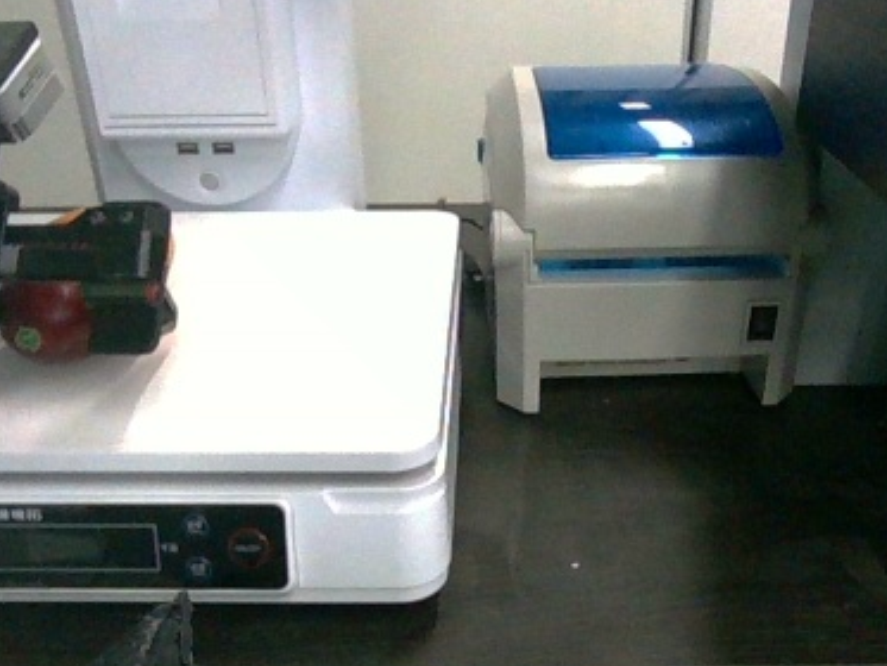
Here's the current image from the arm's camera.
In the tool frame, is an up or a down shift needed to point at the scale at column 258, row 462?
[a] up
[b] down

b

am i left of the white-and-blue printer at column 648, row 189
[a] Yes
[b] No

a

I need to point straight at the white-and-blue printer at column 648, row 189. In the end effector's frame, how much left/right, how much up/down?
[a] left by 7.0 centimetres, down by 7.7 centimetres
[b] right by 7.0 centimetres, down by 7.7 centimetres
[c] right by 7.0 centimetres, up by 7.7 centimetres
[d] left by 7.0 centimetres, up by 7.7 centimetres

b

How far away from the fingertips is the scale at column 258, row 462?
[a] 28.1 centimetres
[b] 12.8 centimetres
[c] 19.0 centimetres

a

